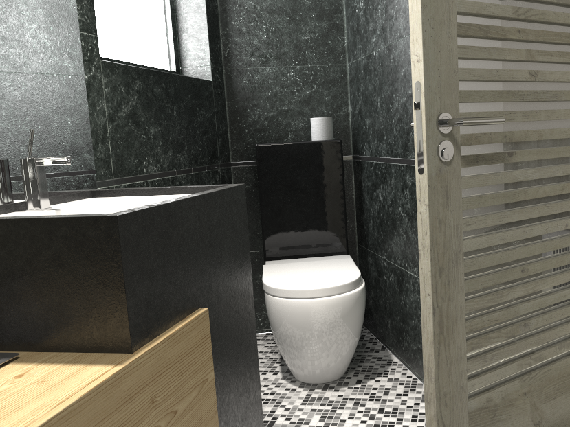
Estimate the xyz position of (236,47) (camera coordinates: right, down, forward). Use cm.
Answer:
(-28, -97, 359)

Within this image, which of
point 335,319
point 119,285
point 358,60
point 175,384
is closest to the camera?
point 119,285

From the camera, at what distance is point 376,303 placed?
3.45 meters

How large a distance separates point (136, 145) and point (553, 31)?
5.67ft

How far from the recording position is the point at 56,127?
2115mm

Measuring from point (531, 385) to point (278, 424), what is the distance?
1.08 meters

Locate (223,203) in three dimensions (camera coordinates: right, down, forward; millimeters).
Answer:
(-193, -32, 1968)

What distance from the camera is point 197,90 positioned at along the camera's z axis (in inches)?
128

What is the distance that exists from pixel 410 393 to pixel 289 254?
1.12m

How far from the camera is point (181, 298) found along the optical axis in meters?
1.67

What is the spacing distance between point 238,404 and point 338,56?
2282 mm

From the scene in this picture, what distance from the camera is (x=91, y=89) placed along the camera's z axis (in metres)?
2.38

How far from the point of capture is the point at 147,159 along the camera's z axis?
9.04 ft

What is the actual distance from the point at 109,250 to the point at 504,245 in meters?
1.24

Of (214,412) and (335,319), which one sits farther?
(335,319)

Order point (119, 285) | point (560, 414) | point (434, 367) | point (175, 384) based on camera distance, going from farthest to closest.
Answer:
1. point (560, 414)
2. point (434, 367)
3. point (175, 384)
4. point (119, 285)

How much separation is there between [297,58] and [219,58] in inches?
17.8

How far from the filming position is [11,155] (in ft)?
6.28

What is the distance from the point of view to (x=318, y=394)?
2825 millimetres

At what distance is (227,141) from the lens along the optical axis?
3.64 meters

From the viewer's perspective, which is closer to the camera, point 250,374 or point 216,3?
point 250,374

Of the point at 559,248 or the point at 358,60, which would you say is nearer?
the point at 559,248

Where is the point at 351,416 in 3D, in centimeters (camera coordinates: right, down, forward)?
(29, 88, 257)
